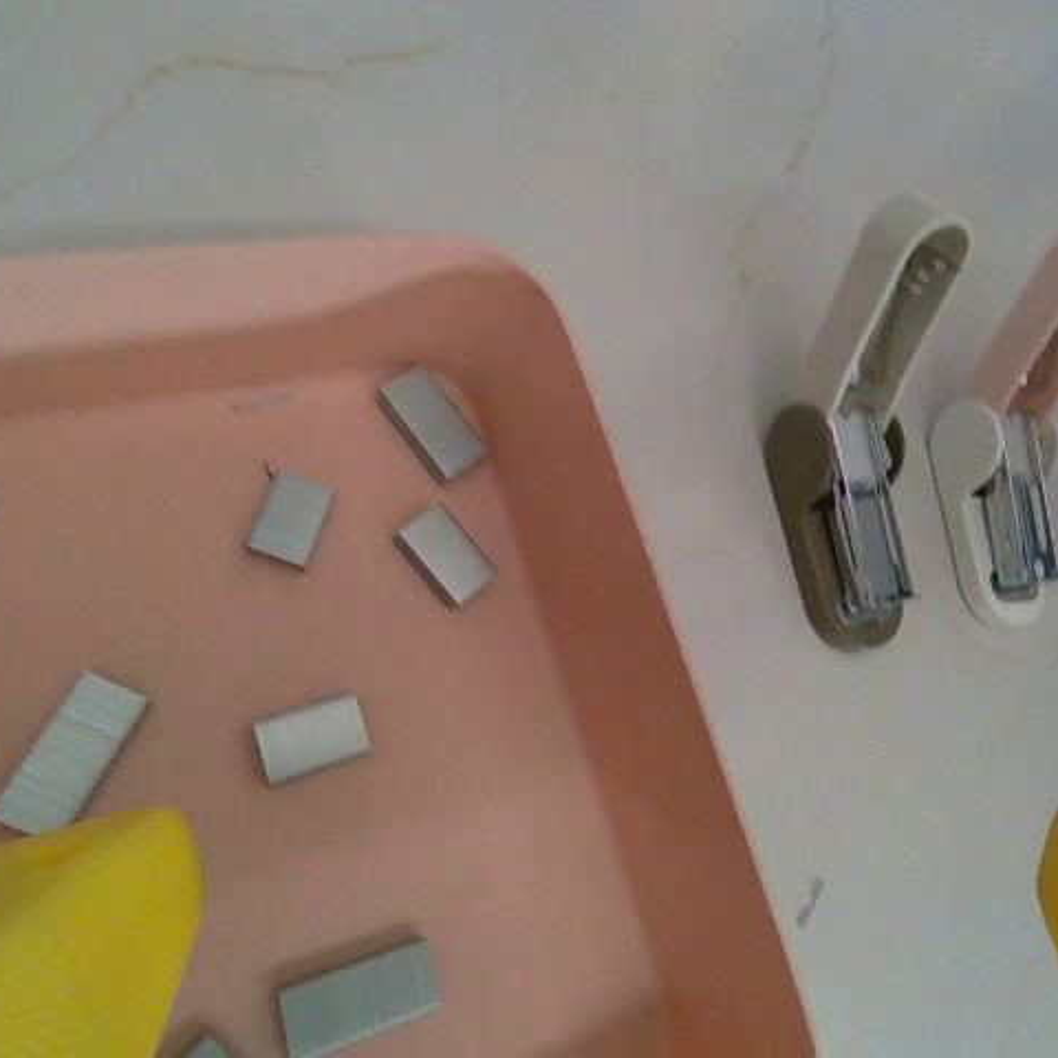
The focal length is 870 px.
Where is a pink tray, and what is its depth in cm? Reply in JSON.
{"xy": [538, 821], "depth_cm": 18.4}
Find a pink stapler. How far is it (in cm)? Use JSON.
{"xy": [997, 439], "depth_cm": 24.5}
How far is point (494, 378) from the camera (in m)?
0.193
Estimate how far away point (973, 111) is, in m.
0.333
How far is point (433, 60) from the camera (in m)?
0.233
